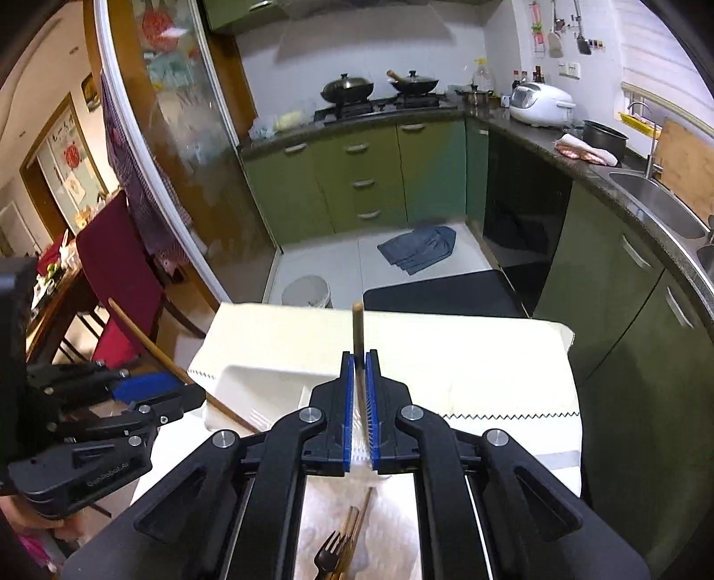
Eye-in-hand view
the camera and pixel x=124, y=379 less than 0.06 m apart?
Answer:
Nope.
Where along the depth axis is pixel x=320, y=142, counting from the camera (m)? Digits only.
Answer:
1.30
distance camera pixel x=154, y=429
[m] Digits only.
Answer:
0.10
